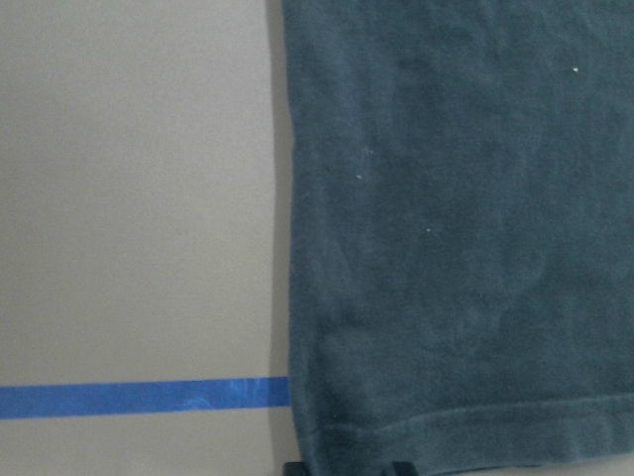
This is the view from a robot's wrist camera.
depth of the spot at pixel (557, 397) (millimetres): 176
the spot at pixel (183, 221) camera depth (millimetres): 157
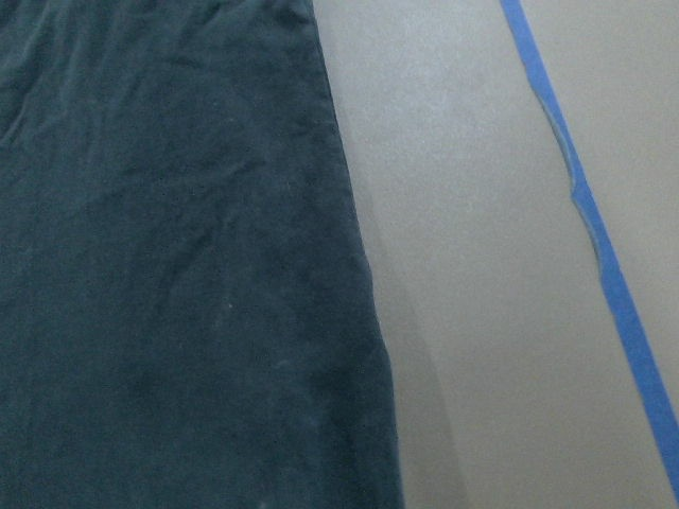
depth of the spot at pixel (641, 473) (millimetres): 180
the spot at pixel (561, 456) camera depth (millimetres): 186
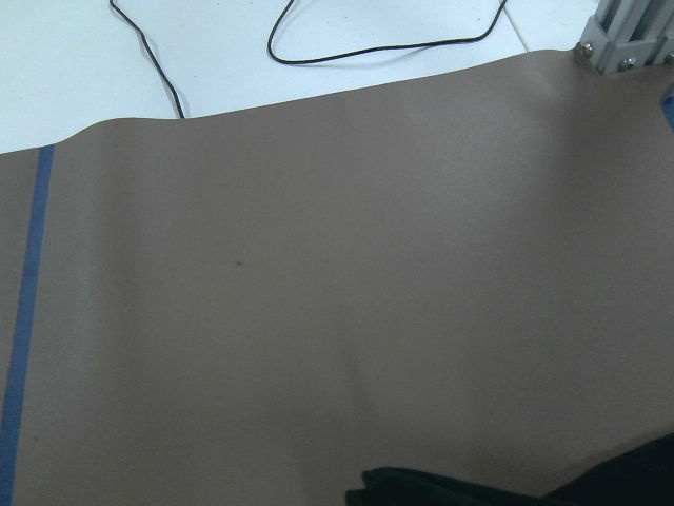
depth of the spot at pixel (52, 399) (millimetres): 247
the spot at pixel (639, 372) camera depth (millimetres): 234
